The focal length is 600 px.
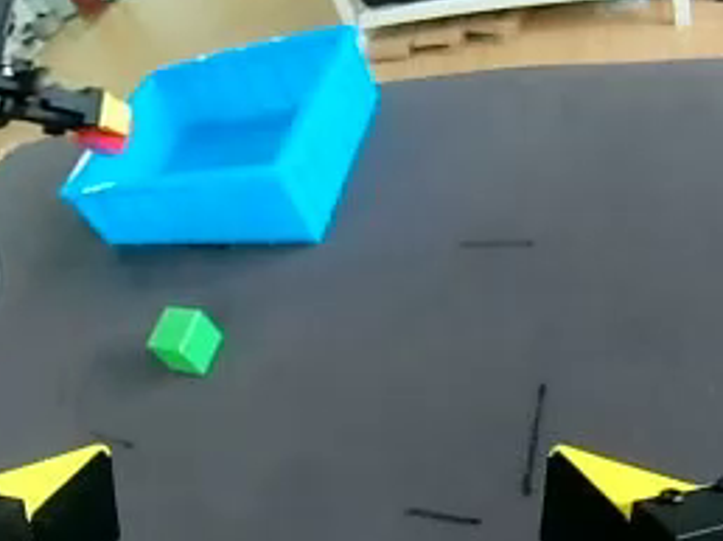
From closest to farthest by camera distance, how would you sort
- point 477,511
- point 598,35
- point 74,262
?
point 477,511
point 74,262
point 598,35

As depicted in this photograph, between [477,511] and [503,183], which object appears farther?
[503,183]

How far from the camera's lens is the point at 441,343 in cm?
32.1

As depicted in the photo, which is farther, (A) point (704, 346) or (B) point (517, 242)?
(B) point (517, 242)

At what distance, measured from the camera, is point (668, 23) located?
1.527 meters

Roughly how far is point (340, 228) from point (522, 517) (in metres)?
0.231

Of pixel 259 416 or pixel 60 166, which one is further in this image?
pixel 60 166

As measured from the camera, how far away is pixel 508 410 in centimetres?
28.1

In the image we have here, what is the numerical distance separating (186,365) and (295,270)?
0.097 meters

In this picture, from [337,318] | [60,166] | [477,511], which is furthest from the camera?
[60,166]

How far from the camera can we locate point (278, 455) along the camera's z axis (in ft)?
1.026

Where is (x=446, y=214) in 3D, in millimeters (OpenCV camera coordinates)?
(55, -36, 380)

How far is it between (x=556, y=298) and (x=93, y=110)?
0.306 m

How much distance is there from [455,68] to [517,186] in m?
1.506

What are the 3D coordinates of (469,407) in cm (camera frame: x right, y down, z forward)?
(5.4, 6.9, 29.1)

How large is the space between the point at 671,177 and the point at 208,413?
1.046 ft

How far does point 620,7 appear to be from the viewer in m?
1.662

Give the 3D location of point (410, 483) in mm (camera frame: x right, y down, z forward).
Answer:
(24, 104, 276)

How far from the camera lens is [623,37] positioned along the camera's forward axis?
1556mm

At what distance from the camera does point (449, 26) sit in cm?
184.8

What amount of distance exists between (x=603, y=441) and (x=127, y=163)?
1.451 feet

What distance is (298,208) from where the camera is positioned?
376 mm

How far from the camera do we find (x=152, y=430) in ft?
1.163
